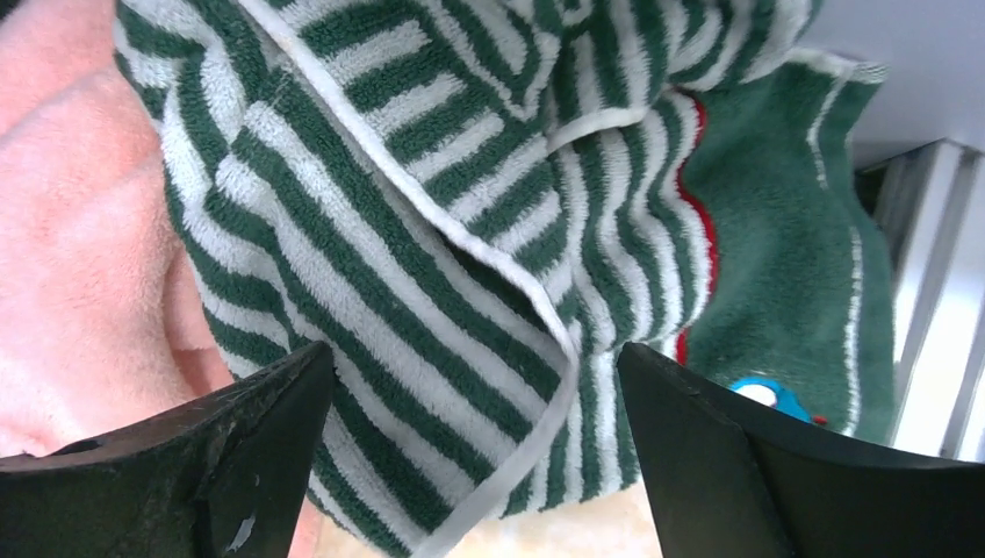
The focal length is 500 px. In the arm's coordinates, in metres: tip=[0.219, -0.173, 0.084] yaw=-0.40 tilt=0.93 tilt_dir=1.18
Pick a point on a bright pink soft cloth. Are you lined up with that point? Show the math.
Bright pink soft cloth: pixel (107, 345)
Going straight down, the gripper lands at: (479, 351)
Error right in the image ~ -0.120 m
Error up in the image ~ 0.001 m
Image right, in the arm's axes = (cos(yaw), sin(yaw)) = (cos(-0.40), sin(-0.40)) = (0.921, -0.389)
Image up, in the arm's axes = (-sin(yaw), cos(yaw)) = (0.389, 0.921)
Move = error right * image right + error up * image up = -0.120 * (0.921, -0.389) + 0.001 * (0.389, 0.921) = (-0.110, 0.048) m
New position = tip + move = (0.219, -0.173) + (-0.110, 0.048) = (0.109, -0.125) m
Distance to move = sqrt((-0.110)**2 + 0.048**2) = 0.120 m
Lined up (within 0.02 m)? 0.120 >= 0.02, so no
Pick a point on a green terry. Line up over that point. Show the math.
Green terry: pixel (501, 186)
Going straight down, the gripper lands at: (479, 351)
Error right in the image ~ 0.006 m
Error up in the image ~ 0.047 m
Image right, in the arm's axes = (cos(yaw), sin(yaw)) = (cos(-0.40), sin(-0.40)) = (0.921, -0.389)
Image up, in the arm's axes = (-sin(yaw), cos(yaw)) = (0.389, 0.921)
Move = error right * image right + error up * image up = 0.006 * (0.921, -0.389) + 0.047 * (0.389, 0.921) = (0.024, 0.041) m
New position = tip + move = (0.219, -0.173) + (0.024, 0.041) = (0.243, -0.132) m
Distance to move = sqrt(0.024**2 + 0.041**2) = 0.048 m
Lined up before the move (within 0.02 m)? 0.048 >= 0.02, so no
